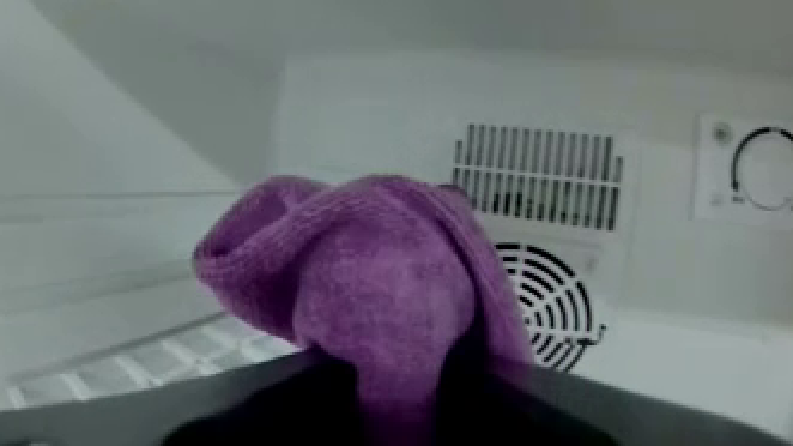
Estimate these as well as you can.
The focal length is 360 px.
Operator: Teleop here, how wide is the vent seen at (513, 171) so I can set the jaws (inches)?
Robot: 1.8 inches
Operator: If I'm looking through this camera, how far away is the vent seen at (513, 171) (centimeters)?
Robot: 18.0 centimeters
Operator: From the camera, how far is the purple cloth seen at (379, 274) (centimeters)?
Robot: 8.7 centimeters
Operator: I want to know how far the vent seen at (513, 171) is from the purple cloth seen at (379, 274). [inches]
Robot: 4.6 inches
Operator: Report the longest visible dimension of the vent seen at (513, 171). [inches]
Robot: 3.3 inches
